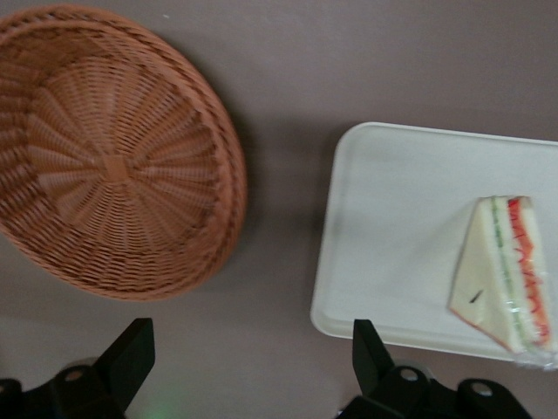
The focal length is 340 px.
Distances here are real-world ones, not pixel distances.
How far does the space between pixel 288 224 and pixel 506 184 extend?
0.755 ft

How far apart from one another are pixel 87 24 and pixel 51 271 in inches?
10.54

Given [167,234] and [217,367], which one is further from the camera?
[217,367]

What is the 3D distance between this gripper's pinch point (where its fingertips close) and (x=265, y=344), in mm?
325

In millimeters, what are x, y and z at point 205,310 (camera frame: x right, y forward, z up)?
(-102, 451, -128)

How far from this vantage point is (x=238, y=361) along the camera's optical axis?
0.481 metres

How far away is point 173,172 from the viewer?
0.363m

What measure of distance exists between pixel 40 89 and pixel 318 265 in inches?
13.74

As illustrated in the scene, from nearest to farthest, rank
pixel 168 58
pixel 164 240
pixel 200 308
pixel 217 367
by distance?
pixel 168 58
pixel 164 240
pixel 200 308
pixel 217 367

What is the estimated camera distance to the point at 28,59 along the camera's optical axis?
12.27 inches

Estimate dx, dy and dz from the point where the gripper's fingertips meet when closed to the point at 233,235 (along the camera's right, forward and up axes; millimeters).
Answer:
(-36, 173, 31)

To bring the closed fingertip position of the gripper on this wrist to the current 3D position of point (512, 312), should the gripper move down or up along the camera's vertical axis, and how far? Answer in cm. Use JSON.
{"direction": "down", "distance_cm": 3.5}

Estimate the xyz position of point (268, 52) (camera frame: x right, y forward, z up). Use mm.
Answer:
(-13, 318, 152)

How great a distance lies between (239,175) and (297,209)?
94 millimetres

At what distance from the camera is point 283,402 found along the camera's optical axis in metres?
0.504

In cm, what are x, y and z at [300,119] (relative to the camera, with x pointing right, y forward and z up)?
(1.9, 33.9, 9.5)

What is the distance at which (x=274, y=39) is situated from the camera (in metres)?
0.313

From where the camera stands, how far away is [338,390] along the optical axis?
48.2 centimetres

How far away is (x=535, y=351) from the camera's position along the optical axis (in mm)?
294

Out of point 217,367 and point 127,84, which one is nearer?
point 127,84

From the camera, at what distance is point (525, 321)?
0.295 metres

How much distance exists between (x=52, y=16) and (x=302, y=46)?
209mm

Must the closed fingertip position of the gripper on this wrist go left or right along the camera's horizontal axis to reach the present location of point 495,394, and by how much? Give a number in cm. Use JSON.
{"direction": "right", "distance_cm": 7.1}

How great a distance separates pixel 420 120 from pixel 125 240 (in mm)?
354

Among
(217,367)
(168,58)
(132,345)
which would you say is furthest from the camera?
(217,367)

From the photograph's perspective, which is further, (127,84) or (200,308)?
(200,308)

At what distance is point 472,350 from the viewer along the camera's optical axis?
1.390ft
